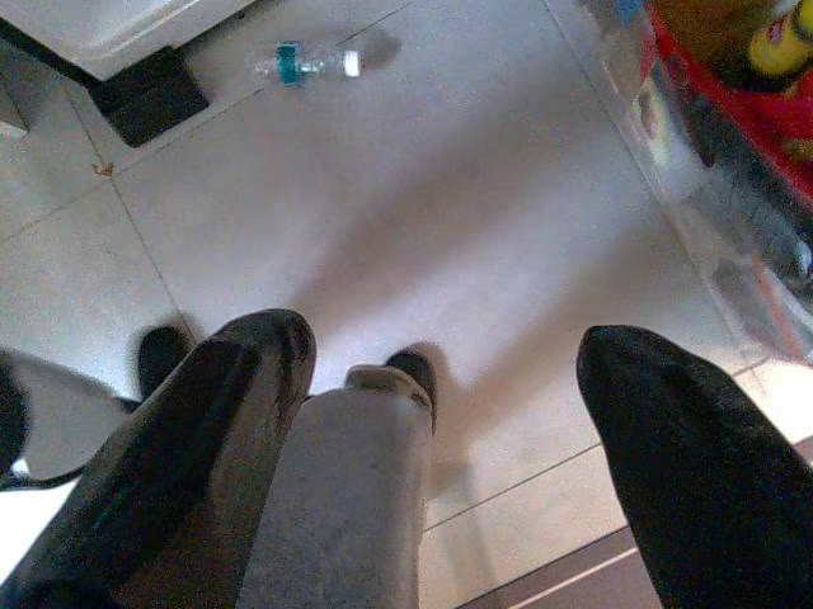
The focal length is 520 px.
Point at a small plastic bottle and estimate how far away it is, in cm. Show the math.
Location: (295, 62)
Endpoints: (252, 63), (360, 63)
Span in pixels = 360 - 252 = 108 px
Physical span ≈ 13.5 cm
Depth = focal length * physical span / span in pixels = 520 * 13.5 / 108 = 65.0 cm
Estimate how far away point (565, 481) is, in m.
0.613
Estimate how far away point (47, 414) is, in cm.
33.5
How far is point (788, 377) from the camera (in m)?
0.588
